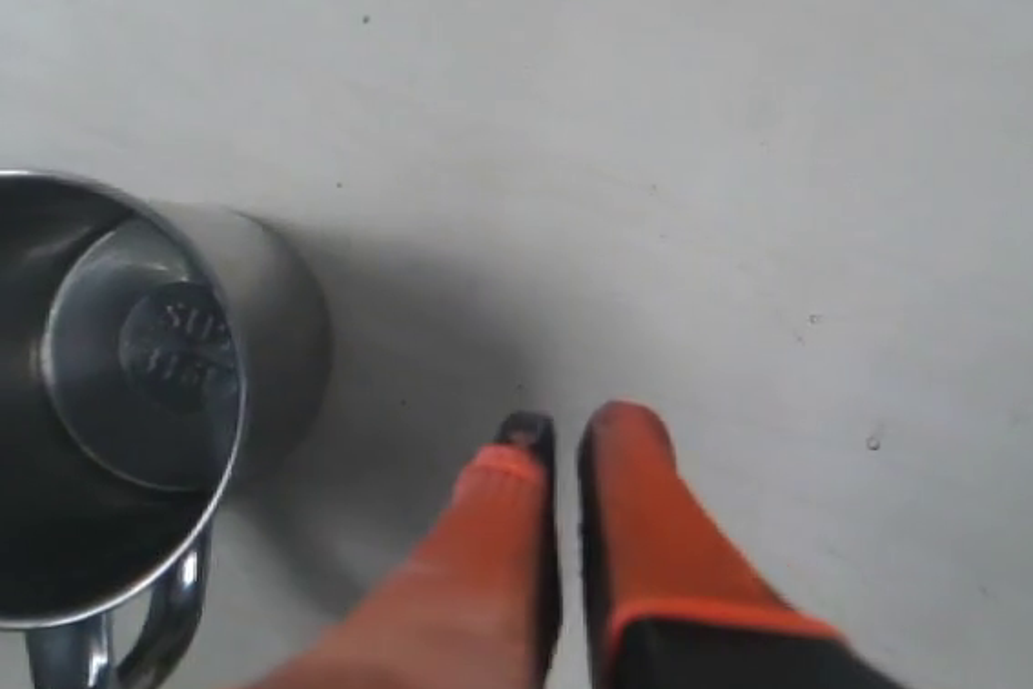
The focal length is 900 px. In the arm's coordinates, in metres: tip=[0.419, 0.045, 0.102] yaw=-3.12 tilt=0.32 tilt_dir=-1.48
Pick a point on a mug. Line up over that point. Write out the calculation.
Mug: pixel (137, 383)
Where the gripper would land: (580, 333)
Error right in the image ≈ -0.117 m
Error up in the image ≈ -0.014 m
Image right, in the arm's axes = (cos(yaw), sin(yaw)) = (cos(-3.12), sin(-3.12)) = (-1.000, -0.022)
Image up, in the arm's axes = (-sin(yaw), cos(yaw)) = (0.022, -1.000)
Move = error right × image right + error up × image up = -0.117 × (-1.000, -0.022) + (-0.014) × (0.022, -1.000) = (0.117, 0.017) m
New position = tip + move = (0.419, 0.045) + (0.117, 0.017) = (0.536, 0.062) m
Distance to move = √(0.117² + 0.017²) = 0.118 m
Lined up before moving (within 0.02 m)? 0.118 ≥ 0.02, so no
